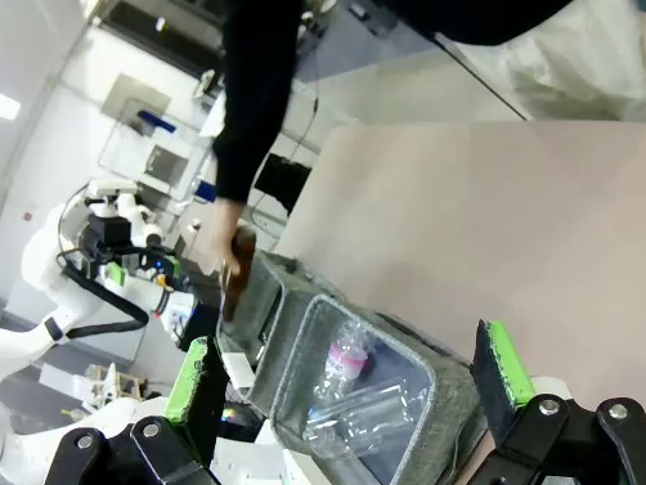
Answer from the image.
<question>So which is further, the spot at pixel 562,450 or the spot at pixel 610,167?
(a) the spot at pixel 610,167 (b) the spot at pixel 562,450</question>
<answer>a</answer>
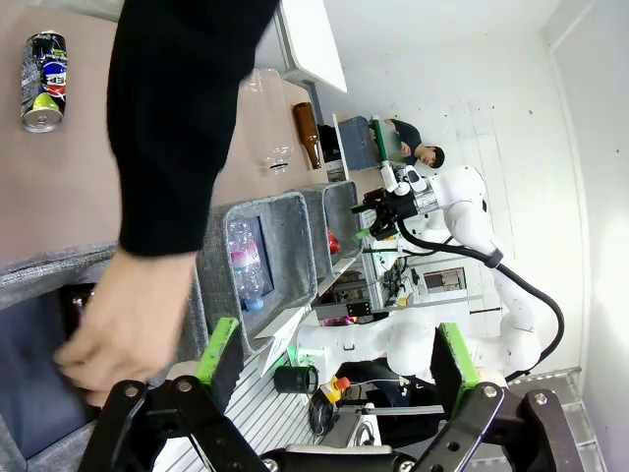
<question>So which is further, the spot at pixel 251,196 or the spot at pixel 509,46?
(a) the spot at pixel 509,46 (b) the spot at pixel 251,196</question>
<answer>a</answer>
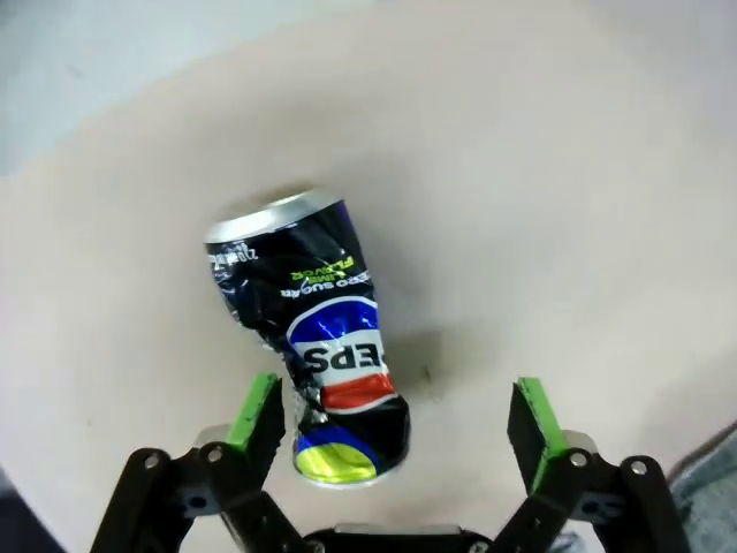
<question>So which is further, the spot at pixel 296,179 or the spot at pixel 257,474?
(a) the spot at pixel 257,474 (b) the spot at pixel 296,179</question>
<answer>b</answer>
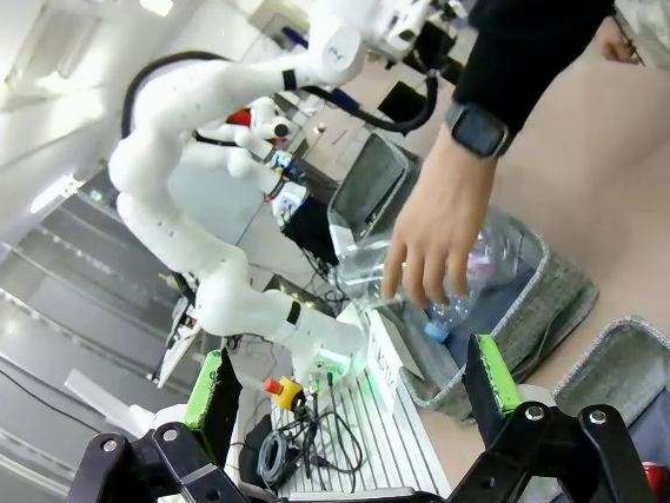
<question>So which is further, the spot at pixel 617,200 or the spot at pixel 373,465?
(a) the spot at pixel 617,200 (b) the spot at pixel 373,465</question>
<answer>b</answer>
